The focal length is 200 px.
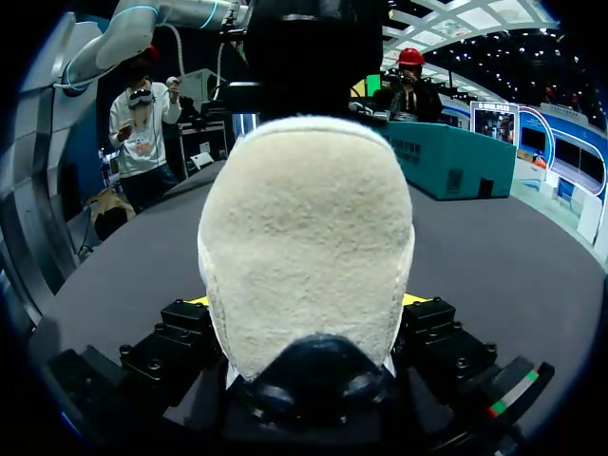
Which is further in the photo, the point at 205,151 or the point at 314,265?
the point at 205,151

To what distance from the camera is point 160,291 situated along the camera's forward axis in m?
0.146

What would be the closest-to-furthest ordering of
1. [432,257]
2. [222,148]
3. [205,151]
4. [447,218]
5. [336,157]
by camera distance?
[336,157]
[432,257]
[447,218]
[205,151]
[222,148]

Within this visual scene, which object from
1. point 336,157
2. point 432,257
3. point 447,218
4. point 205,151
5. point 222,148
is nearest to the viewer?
point 336,157

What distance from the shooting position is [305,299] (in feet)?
0.167

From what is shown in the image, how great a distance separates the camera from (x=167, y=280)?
0.160 meters

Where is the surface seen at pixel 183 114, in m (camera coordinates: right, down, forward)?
(-1.299, -1.087, 1.603)

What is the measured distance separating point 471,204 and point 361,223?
1.278ft

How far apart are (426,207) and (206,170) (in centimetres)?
68.4

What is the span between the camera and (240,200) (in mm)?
52

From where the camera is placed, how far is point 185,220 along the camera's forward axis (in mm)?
282

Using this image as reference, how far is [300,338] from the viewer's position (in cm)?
5.0

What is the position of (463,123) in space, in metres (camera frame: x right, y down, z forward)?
(4.625, -2.856, 4.182)

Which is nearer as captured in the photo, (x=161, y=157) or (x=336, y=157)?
(x=336, y=157)

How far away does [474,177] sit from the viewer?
0.300 metres

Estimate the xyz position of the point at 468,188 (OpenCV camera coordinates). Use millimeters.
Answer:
(325, -61, 310)

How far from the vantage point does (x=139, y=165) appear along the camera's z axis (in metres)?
0.838

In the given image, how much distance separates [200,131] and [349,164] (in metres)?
2.359

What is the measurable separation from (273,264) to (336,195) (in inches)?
0.96

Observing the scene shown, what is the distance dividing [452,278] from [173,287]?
0.863 feet

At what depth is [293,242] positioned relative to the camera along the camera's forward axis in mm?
51

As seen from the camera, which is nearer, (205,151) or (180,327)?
(180,327)
